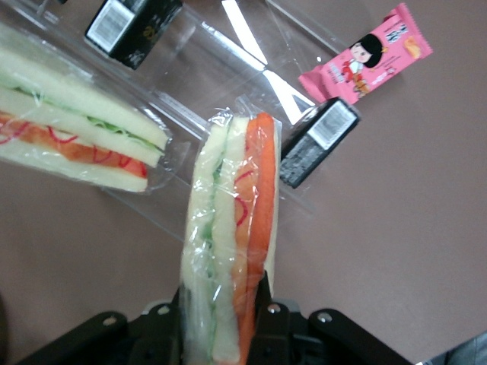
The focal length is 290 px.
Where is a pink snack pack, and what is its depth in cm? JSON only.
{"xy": [394, 45], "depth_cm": 28.3}
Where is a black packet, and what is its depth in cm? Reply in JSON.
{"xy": [329, 122], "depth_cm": 21.7}
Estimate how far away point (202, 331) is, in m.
0.12
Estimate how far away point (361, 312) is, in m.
0.40
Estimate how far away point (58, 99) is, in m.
0.15
